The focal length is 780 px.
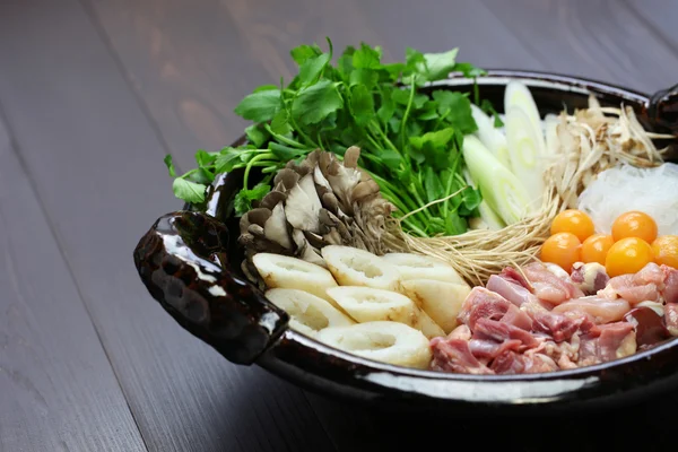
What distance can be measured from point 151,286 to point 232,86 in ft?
4.58

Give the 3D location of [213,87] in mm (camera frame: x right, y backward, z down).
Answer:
(-428, -2637, -470)

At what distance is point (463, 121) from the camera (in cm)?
206

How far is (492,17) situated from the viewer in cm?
287

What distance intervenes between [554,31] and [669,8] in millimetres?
427

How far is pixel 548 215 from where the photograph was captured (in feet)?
6.48

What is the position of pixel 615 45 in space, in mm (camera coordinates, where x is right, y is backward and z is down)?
(950, -2670, -619)

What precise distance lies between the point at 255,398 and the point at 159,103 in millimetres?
1240

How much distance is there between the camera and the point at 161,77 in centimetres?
267

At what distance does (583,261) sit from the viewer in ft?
5.93

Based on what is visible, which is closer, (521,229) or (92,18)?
(521,229)

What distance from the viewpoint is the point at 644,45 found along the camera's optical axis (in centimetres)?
265

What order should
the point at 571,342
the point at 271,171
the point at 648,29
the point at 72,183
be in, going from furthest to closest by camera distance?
the point at 648,29 → the point at 72,183 → the point at 271,171 → the point at 571,342

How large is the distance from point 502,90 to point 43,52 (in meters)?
1.65

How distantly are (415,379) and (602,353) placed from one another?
1.31 ft

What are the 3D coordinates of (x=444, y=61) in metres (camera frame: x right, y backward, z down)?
(0.29, -2.10, -0.44)

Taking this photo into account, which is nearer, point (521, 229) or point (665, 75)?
point (521, 229)

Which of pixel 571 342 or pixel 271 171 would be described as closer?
pixel 571 342

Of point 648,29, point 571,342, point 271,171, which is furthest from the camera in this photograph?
point 648,29

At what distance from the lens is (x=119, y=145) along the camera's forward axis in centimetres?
240

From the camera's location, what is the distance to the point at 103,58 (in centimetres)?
274

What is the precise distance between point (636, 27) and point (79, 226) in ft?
6.50

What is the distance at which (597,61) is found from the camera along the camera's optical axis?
2621 mm
